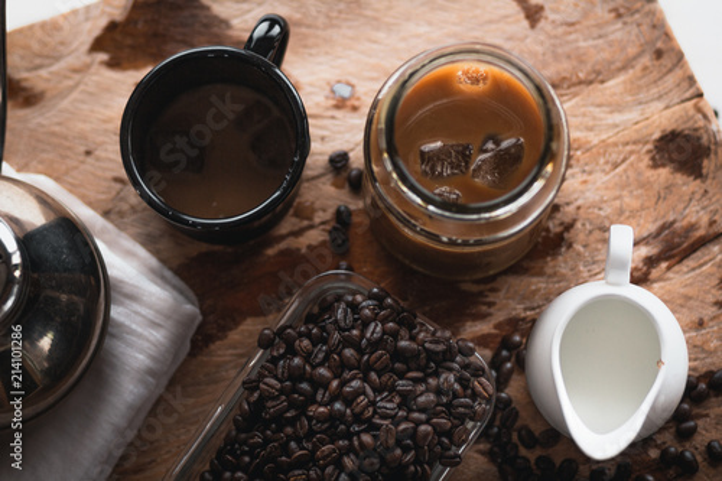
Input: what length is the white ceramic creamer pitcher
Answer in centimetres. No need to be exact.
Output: I make the white ceramic creamer pitcher about 11 cm.
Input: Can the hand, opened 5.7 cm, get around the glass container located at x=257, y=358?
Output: Nope.
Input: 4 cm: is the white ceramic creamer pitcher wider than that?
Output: Yep.
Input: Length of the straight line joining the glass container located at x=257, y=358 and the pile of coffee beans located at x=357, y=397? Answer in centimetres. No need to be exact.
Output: Looks like 6 cm.
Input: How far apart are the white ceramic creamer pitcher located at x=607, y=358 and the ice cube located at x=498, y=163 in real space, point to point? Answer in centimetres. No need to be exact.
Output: Around 11 cm.
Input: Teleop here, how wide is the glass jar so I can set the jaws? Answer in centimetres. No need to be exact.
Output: Somewhere near 9 cm.
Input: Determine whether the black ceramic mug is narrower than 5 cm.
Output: Nope.
